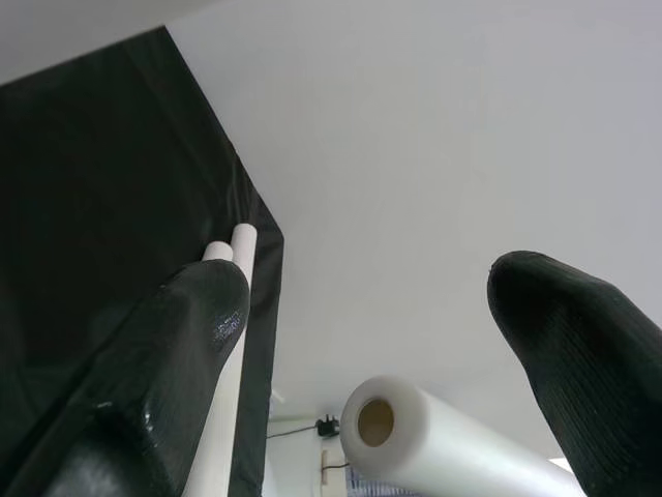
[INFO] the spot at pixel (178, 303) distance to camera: 0.072 metres
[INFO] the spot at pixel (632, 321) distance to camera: 0.064 metres
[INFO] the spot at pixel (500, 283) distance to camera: 0.094 metres
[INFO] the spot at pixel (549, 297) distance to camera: 0.077 metres
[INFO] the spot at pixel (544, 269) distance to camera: 0.083 metres
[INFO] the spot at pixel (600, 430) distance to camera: 0.063 metres
